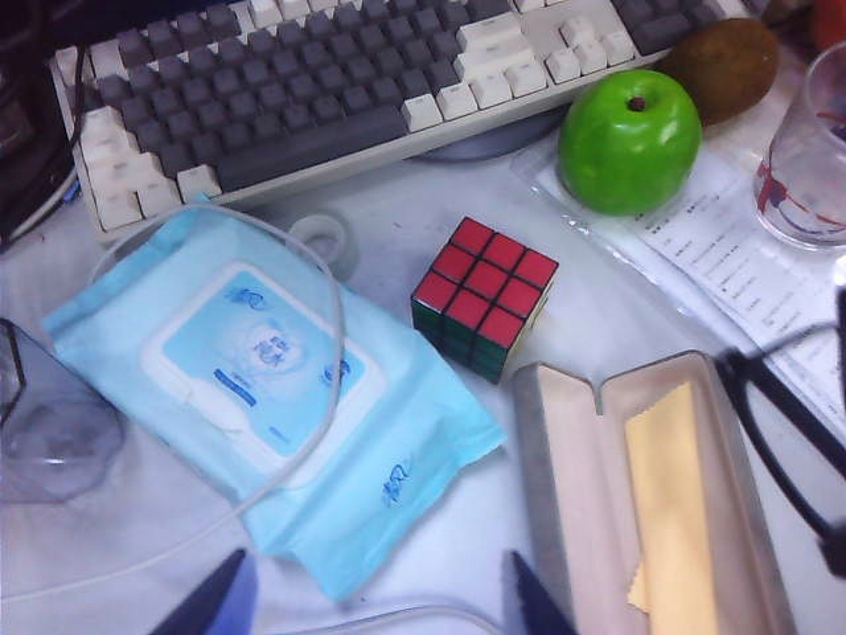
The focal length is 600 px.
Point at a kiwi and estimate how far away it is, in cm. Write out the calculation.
Position in the image: (721, 68)
Opposite edges: (696, 30), (758, 102)
Size in pixels = sqrt((758 - 696)**2 + (102 - 30)**2) = 95 px
Real size ~ 5.8 cm
Distance from the camera = focal length * real size / size in pixels = 600 * 5.8 / 95 = 36.6 cm
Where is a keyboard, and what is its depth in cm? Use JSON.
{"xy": [332, 93], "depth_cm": 37.6}
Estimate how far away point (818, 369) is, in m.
0.333
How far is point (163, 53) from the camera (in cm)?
37.9
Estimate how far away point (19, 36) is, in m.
0.306
